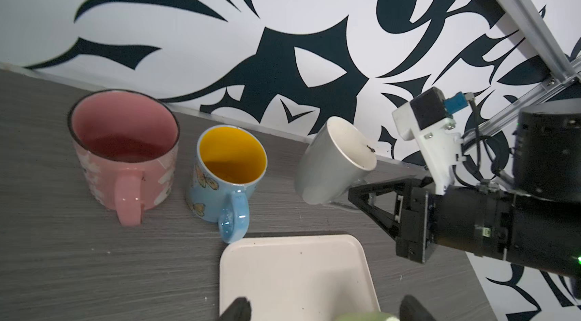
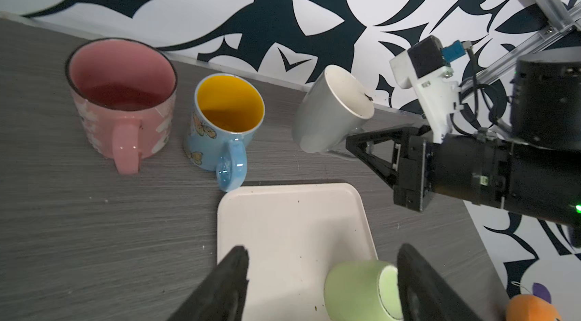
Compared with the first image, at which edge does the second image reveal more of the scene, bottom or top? Bottom
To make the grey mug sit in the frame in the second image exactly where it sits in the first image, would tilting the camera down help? No
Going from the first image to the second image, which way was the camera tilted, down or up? Down
